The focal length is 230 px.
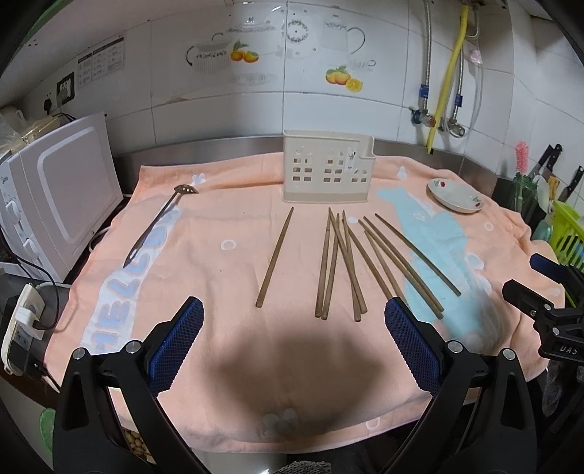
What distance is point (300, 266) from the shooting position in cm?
31.9

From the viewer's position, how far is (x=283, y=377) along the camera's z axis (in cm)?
19.1

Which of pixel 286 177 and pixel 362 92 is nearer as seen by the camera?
pixel 286 177

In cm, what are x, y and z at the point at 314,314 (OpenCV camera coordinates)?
(2.5, 9.4, 25.5)

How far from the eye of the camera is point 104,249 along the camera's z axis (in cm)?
30.9

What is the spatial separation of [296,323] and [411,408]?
16.7 cm

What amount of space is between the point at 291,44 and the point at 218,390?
24.81 inches

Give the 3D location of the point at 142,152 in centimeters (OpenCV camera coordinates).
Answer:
(-38.6, -21.1, 44.7)

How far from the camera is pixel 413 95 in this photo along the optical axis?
0.479 metres

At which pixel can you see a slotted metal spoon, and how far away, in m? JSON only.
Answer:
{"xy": [148, 231], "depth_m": 0.348}

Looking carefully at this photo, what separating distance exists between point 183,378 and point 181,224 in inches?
10.32

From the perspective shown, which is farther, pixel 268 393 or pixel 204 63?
pixel 204 63

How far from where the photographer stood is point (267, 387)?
182 mm

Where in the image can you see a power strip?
(21, 321)

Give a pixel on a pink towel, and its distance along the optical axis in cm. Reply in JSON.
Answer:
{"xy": [219, 327], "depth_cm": 23.1}

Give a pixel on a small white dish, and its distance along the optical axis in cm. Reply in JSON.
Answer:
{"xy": [454, 195], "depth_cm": 54.3}

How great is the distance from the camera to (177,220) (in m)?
0.365

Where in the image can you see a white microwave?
(62, 204)

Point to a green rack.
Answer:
(569, 233)

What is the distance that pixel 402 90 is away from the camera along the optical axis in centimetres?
47.2

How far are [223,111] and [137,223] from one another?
0.320m

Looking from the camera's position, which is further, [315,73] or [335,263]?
[315,73]

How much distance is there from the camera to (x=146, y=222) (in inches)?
14.22
